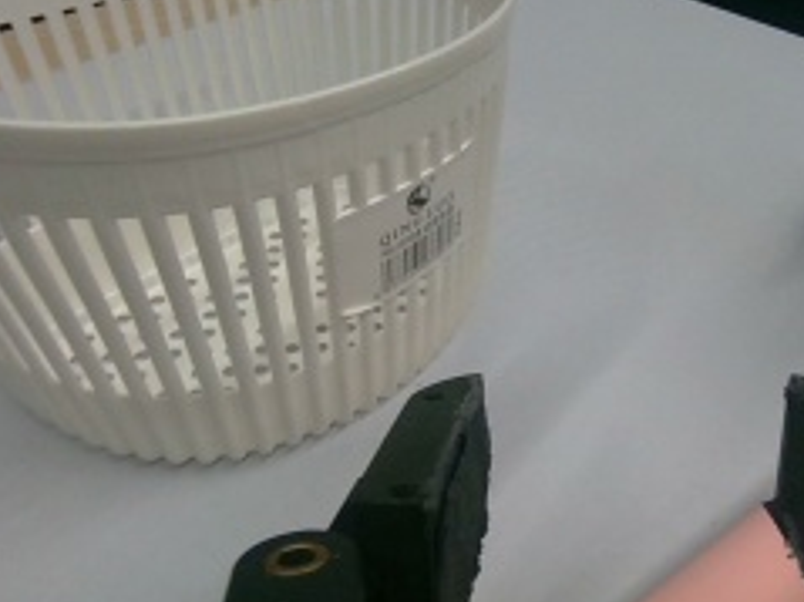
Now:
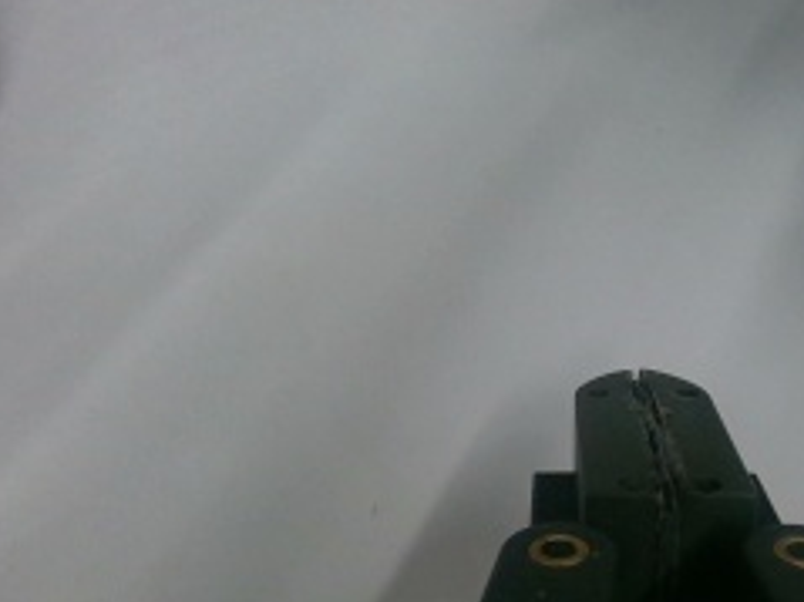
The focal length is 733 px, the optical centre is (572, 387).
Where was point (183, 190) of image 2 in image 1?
[575, 346]
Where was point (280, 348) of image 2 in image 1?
[643, 435]
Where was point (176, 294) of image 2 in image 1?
[581, 401]
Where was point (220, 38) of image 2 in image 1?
[582, 268]
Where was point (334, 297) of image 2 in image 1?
[669, 412]
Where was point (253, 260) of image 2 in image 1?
[621, 388]
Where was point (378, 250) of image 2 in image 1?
[690, 390]
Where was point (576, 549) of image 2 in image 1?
on the gripper
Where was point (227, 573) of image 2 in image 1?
[632, 549]
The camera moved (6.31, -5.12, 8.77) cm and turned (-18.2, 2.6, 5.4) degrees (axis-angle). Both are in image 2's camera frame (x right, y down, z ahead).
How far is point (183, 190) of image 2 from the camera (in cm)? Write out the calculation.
Match in image 1: (575, 346)
Lens distortion: small
Without the rotation = (575, 346) rotated by (18.2, -2.6, -5.4) degrees = (525, 101)
Shift in x = 525 − 183 = 342 px
Pixels from centre = 525 − 572 = -47 px
Depth = (focal length × move right − pixels from centre × move ahead) / shift = (733 × 6.31 − (-47) × 8.77) / 342 = (4625.23 − (-412.19)) / 342 = 5037.42 / 342 = 14.7 cm
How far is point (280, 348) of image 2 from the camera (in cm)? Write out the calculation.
Match in image 1: (643, 435)
Lens distortion: small
Without the rotation = (643, 435) rotated by (18.2, -2.6, -5.4) degrees = (604, 193)
Shift in x = 604 − 280 = 324 px
Pixels from centre = 604 − 572 = 32 px
Depth = (focal length × move right − pixels from centre × move ahead) / shift = (733 × 6.31 − 32 × 8.77) / 324 = (4625.23 − 280.64) / 324 = 4344.59 / 324 = 13.4 cm
